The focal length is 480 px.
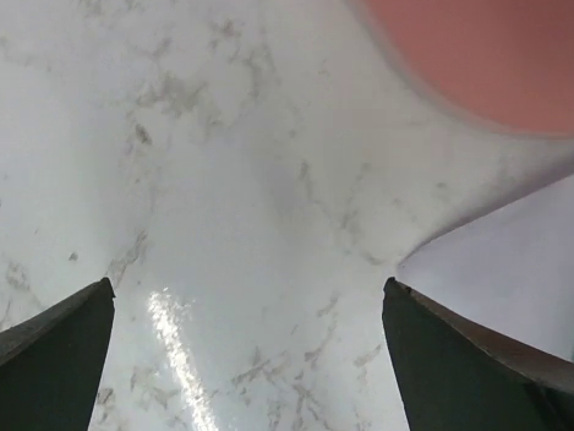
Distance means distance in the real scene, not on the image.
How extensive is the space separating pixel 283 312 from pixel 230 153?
3.55 inches

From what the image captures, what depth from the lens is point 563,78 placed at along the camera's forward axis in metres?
0.216

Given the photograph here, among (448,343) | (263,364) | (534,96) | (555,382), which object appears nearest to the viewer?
(555,382)

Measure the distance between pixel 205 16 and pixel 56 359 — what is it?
20.9 cm

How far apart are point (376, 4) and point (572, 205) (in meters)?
0.131

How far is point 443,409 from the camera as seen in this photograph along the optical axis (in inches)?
4.12

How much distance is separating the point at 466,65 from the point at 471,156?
49mm

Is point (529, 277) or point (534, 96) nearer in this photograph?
point (534, 96)

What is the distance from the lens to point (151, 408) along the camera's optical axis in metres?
0.264

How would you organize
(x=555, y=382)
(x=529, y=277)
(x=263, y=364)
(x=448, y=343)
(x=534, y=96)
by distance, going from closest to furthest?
(x=555, y=382) → (x=448, y=343) → (x=534, y=96) → (x=529, y=277) → (x=263, y=364)

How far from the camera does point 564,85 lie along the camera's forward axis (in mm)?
216

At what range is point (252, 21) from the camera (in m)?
0.256

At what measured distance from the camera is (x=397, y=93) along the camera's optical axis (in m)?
0.251

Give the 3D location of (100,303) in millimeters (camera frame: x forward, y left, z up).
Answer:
(135, 54, -25)

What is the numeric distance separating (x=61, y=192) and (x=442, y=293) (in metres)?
0.214

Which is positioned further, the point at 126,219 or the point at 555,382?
the point at 126,219

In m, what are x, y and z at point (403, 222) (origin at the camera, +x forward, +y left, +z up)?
(0.251, -0.059, -0.004)

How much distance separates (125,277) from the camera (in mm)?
263

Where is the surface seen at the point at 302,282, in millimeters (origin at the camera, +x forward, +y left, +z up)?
(256, -8, -36)

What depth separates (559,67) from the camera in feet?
0.709

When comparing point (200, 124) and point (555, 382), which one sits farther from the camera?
point (200, 124)

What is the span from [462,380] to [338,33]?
0.202 meters

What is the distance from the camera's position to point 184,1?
25.9cm
